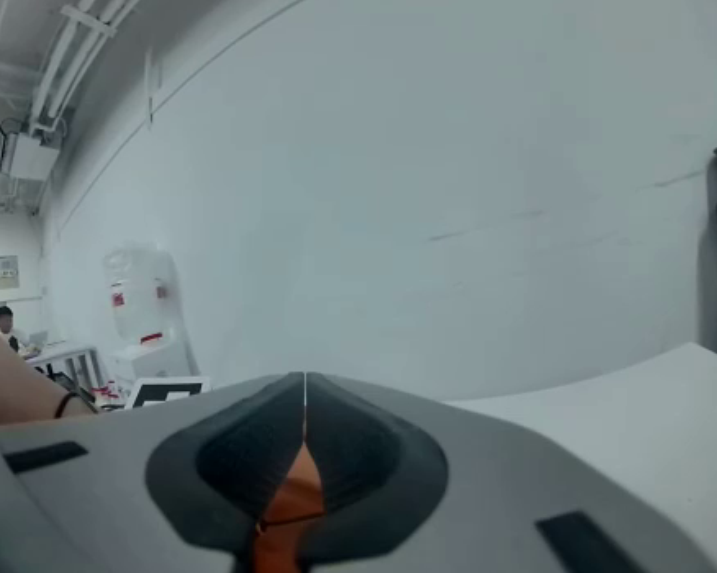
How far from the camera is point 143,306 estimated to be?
839 millimetres

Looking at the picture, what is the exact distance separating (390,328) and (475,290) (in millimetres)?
252

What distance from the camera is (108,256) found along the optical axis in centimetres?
75.1

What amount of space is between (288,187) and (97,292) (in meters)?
1.866

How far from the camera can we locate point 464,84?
1.800 feet

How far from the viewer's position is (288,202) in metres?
0.741

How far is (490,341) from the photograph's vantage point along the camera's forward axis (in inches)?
25.72

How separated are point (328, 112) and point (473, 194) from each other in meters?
0.501

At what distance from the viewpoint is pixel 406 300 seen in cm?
69.8

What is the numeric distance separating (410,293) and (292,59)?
0.907m

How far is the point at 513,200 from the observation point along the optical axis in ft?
1.906

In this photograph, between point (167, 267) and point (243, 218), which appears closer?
point (243, 218)

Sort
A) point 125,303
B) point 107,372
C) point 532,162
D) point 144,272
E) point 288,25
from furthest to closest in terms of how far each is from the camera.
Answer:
point 107,372 → point 144,272 → point 125,303 → point 288,25 → point 532,162

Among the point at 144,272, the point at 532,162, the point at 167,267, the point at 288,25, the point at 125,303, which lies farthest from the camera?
the point at 167,267

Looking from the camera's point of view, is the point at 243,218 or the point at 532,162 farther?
the point at 243,218

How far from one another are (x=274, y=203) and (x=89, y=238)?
1.896m

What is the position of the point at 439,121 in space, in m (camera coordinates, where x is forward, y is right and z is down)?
(0.590, 0.240, -0.440)

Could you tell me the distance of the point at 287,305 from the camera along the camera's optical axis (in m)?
0.801

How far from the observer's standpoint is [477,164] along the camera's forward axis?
0.588m

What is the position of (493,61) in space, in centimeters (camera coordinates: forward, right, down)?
(51.0, 42.1, -61.3)

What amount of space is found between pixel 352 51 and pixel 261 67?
14.94 inches

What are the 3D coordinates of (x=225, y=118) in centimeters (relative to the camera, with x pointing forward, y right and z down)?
(75.4, -51.8, -66.7)
